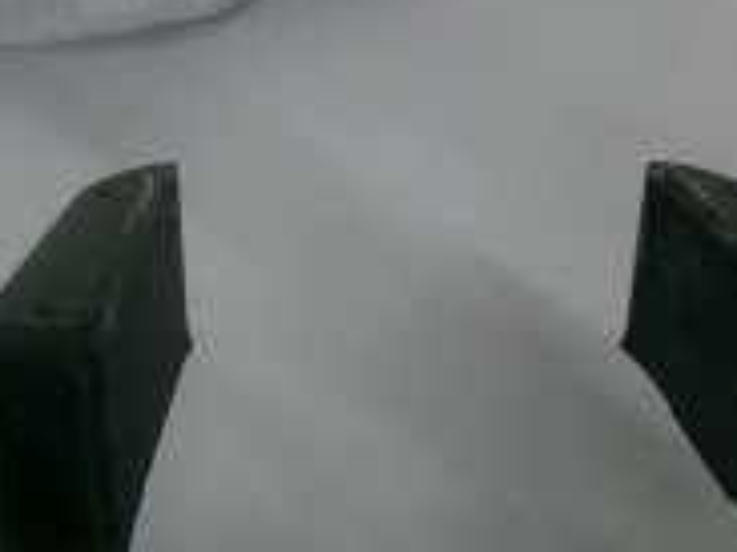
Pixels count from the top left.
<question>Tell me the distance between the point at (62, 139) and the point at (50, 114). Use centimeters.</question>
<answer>0.6 cm</answer>
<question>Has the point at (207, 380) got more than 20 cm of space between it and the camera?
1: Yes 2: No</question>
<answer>2</answer>
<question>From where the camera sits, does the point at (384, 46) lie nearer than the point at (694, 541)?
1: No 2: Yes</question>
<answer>1</answer>
